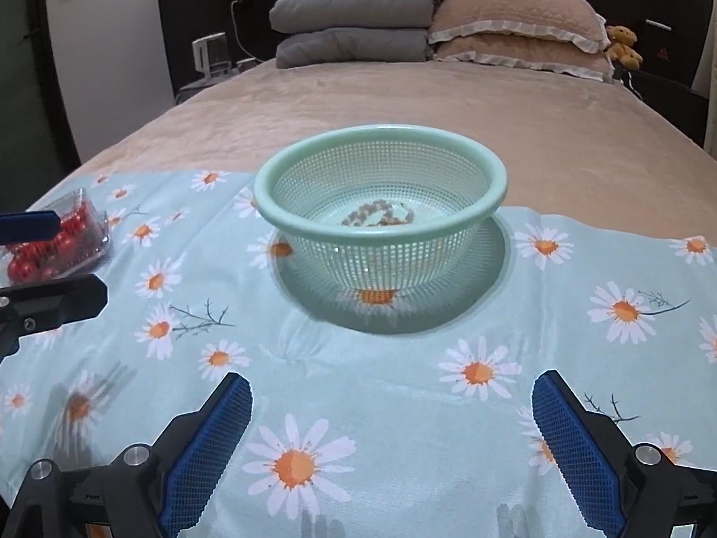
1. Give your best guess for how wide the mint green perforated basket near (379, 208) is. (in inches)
6.7
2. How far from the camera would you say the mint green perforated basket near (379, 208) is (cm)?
39.1
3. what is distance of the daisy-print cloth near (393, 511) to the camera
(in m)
0.169
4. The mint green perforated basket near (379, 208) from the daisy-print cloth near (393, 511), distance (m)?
0.292
